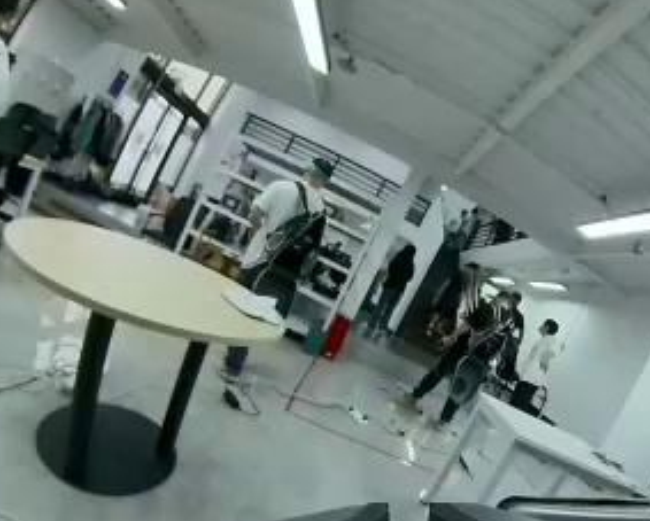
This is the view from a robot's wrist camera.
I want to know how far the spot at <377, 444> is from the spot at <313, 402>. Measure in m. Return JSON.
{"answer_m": 0.6}
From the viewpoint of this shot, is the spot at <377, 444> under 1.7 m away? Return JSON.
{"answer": false}
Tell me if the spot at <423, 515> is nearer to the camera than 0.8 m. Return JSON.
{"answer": false}
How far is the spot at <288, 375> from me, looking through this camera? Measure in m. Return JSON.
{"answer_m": 2.9}
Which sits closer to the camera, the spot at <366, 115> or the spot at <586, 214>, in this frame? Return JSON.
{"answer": "spot at <586, 214>"}
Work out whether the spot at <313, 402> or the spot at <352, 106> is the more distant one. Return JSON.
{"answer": "spot at <352, 106>"}
